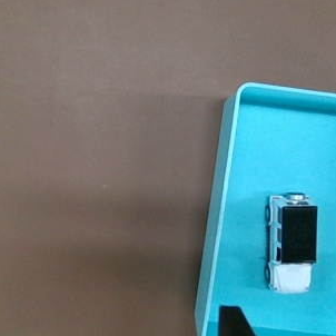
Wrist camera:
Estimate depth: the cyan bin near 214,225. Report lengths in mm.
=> 516 mm or so.
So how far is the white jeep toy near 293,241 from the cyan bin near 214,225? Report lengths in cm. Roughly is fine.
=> My estimate is 10 cm.
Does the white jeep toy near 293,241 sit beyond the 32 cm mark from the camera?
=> yes
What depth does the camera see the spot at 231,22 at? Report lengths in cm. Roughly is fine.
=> 55 cm, roughly.
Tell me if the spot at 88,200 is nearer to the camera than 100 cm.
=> yes
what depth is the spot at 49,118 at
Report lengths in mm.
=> The depth is 544 mm.
